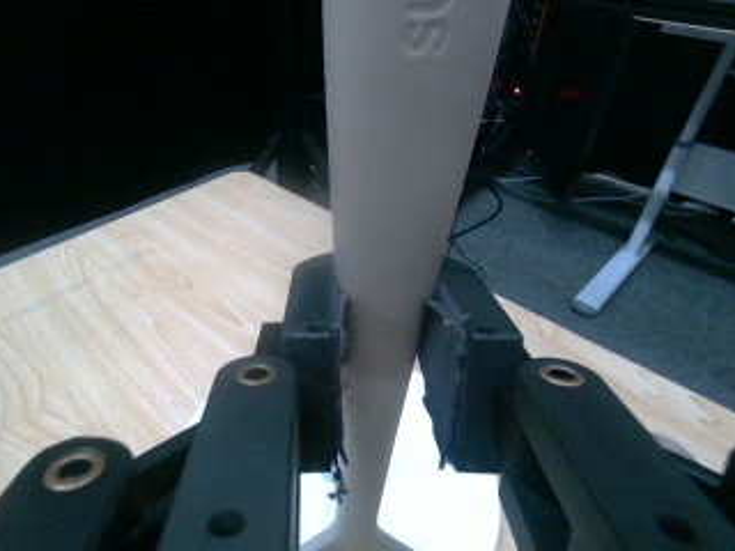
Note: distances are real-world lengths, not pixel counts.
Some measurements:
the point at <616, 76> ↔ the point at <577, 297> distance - 2.0 feet
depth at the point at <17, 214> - 4.2 feet
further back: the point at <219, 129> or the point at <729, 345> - the point at <219, 129>
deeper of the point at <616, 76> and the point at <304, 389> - the point at <616, 76>
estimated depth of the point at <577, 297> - 4.5 feet
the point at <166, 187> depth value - 5.2 feet
